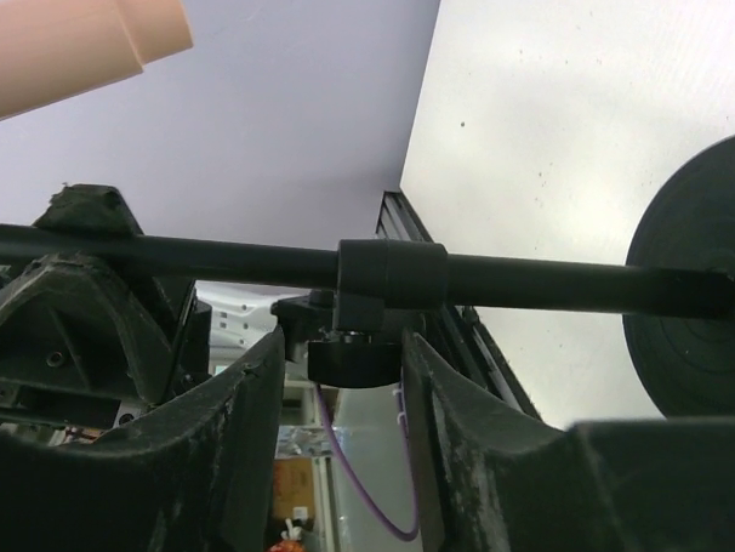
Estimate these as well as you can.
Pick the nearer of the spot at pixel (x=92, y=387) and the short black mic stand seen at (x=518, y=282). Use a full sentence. In this photo, of the spot at pixel (x=92, y=387) and the short black mic stand seen at (x=518, y=282), the one closer to the camera is the short black mic stand seen at (x=518, y=282).
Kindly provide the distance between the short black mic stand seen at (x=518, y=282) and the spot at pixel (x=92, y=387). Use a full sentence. The straight-line distance between the short black mic stand seen at (x=518, y=282) and the spot at pixel (x=92, y=387) is 15.6 cm.
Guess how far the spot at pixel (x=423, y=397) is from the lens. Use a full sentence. The estimated depth of the spot at pixel (x=423, y=397) from the camera is 9.8 cm.
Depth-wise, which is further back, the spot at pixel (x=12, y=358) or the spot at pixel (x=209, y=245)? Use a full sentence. Checking the spot at pixel (x=12, y=358) against the spot at pixel (x=209, y=245), the farther from the camera turns out to be the spot at pixel (x=12, y=358).
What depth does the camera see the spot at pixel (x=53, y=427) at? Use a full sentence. The camera sees the spot at pixel (x=53, y=427) at a depth of 18.7 cm.
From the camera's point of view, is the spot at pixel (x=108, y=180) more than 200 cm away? No.
